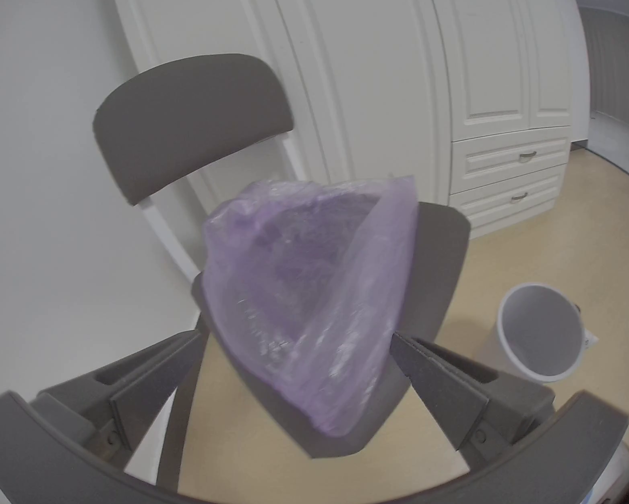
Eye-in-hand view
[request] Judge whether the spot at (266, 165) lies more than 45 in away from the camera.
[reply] No
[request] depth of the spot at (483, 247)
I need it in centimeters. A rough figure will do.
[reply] 75
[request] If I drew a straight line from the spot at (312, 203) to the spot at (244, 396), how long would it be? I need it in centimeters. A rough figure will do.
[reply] 61
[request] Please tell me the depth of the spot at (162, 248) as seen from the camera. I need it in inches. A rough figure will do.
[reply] 24
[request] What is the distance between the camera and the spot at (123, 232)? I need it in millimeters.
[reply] 468
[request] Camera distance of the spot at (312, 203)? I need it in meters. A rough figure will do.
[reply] 0.39
